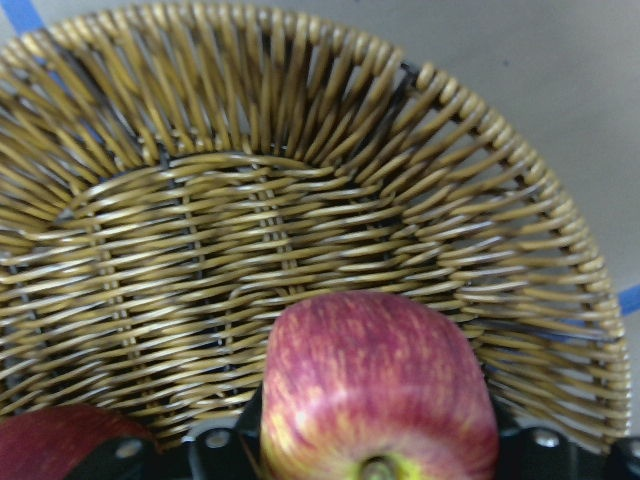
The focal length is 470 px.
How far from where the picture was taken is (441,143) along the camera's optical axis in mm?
142

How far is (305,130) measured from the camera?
0.157m

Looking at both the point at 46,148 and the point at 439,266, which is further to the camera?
the point at 439,266

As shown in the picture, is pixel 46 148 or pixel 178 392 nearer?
pixel 46 148

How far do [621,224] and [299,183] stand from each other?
0.125 m

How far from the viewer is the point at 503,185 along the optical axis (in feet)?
0.488

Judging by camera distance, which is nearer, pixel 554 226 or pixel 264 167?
pixel 554 226

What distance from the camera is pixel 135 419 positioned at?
0.176 metres

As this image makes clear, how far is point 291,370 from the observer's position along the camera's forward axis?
0.363 feet

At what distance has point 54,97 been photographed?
137 millimetres

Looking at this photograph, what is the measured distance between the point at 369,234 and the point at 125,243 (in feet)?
0.291

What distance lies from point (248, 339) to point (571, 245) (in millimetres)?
117

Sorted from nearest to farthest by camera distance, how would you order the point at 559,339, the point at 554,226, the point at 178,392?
the point at 554,226
the point at 559,339
the point at 178,392

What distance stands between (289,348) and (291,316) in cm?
1.1

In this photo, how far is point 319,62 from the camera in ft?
0.431

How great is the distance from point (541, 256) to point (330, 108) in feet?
0.277

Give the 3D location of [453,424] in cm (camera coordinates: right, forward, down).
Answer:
(2.8, 10.5, 4.2)

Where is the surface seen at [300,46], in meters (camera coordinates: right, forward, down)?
(-0.008, 0.127, -0.052)

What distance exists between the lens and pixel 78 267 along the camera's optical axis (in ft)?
0.560

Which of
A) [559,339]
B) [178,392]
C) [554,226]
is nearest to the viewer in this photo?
[554,226]

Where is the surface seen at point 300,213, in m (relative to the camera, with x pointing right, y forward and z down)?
(-0.010, 0.172, -0.010)

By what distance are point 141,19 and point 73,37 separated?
0.061 ft

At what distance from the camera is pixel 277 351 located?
0.118 m
